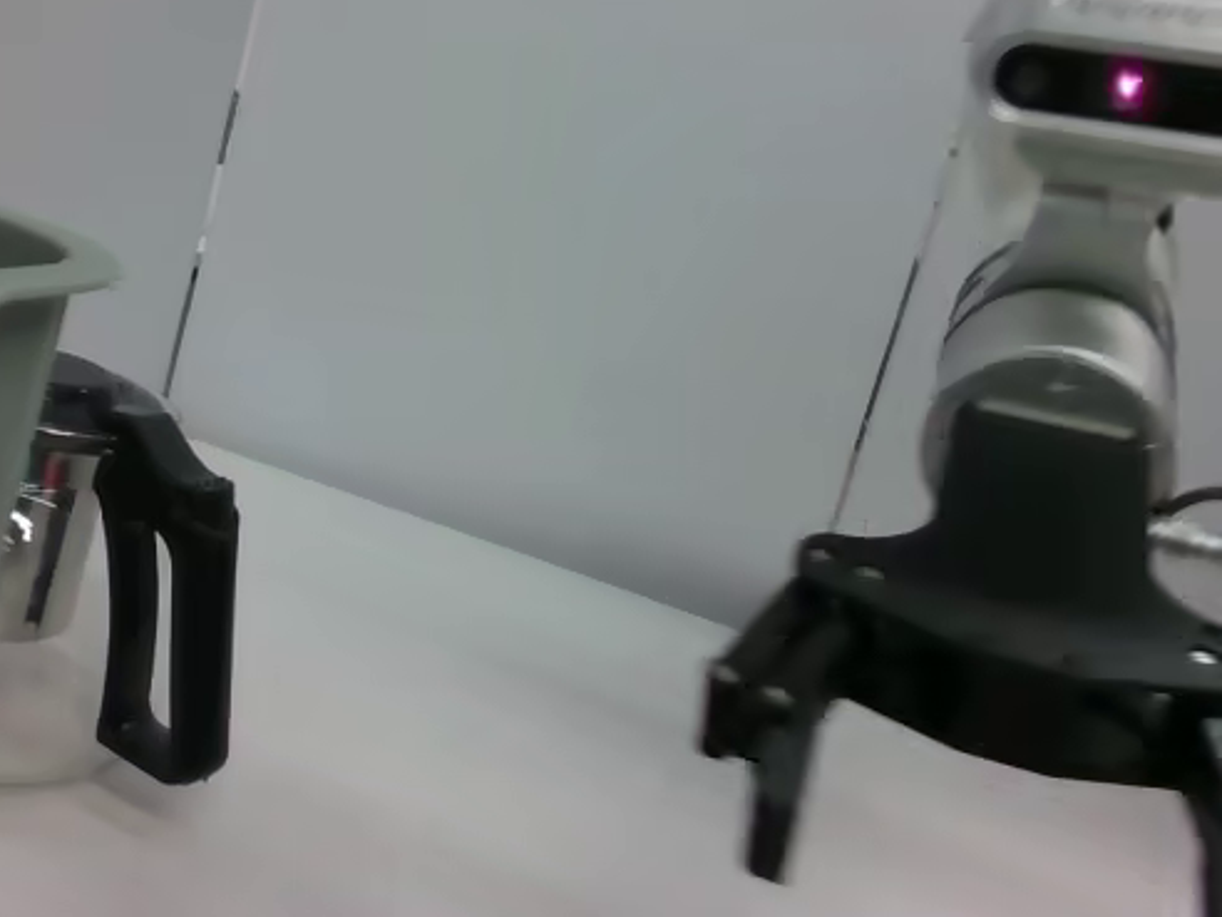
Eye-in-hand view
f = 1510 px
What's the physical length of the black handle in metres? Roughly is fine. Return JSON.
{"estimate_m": 0.11}
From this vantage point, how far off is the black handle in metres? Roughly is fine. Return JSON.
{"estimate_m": 0.45}
